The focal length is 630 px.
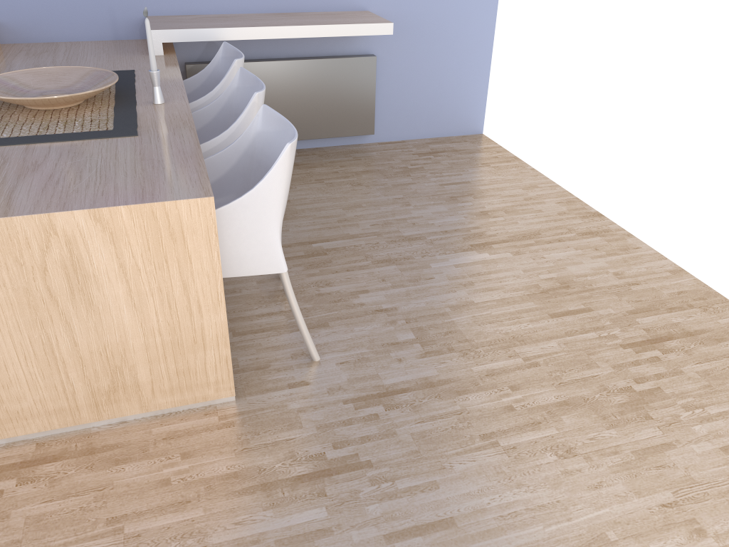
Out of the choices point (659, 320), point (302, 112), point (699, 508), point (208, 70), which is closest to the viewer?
point (699, 508)

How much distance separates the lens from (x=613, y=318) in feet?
8.24

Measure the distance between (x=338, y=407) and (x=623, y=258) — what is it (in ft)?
5.43

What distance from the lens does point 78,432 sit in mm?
1918

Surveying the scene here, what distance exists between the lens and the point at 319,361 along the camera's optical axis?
2.24 m

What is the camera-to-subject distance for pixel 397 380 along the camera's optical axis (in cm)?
216

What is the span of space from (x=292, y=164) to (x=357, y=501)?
1008 mm

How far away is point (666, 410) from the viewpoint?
6.74ft

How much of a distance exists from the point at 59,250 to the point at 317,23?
2257 mm

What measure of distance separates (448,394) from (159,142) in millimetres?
1264

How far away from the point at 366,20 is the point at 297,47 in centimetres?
52

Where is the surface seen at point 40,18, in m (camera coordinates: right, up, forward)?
(-1.73, 1.36, 3.37)

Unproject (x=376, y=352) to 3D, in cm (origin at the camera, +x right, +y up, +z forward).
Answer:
(4, -29, 229)

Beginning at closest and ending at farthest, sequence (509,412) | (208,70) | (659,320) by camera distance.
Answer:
(509,412) → (659,320) → (208,70)

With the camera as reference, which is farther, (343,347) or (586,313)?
(586,313)

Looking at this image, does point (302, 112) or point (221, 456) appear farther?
point (302, 112)

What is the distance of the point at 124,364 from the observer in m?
1.86

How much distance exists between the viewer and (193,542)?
5.24 feet

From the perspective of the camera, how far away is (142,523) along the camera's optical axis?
5.40 ft

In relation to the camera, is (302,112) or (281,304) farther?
(302,112)

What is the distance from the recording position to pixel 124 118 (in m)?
2.26

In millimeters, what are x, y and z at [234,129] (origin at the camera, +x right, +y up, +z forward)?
(-490, 543, 2380)

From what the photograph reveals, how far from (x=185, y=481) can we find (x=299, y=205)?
1888 millimetres
